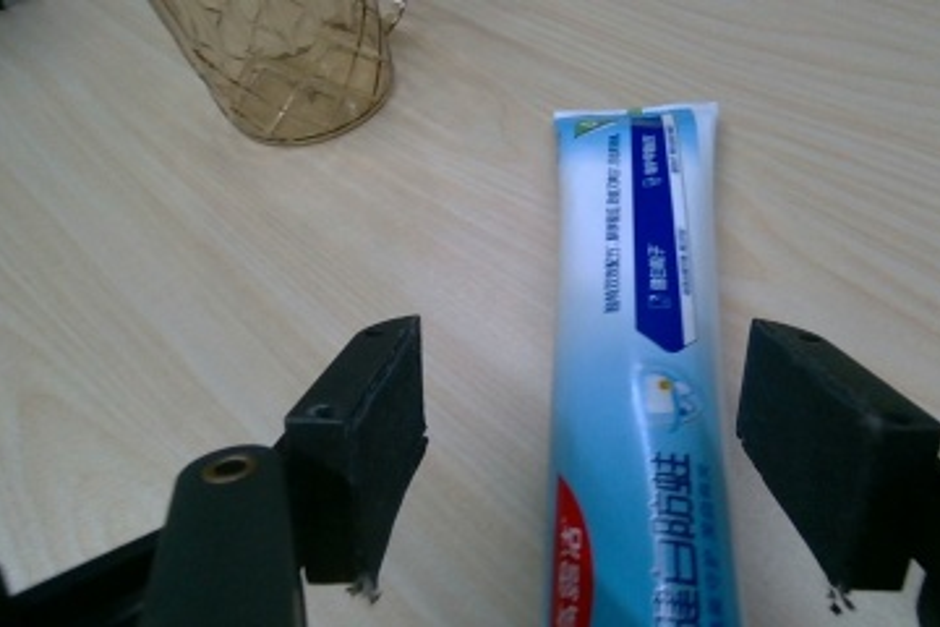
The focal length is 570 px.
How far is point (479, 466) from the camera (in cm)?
14.8
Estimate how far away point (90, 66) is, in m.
0.266
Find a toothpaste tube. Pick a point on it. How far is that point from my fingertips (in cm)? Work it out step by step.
Where the fingertips would meet: at (571, 346), depth ≈ 11.2 cm
Toothpaste tube: at (641, 568), depth ≈ 10.7 cm
Ahead = object depth − fingertip depth = 10.7 − 11.2 = -0.5 cm
Right of the fingertips ≈ 1.3 cm
Down from the fingertips ≈ 4.1 cm
Distance = √(ahead² + right² + down²) = √((-0.5)² + 1.3² + 4.1²) = 4.3 cm
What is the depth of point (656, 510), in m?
0.111
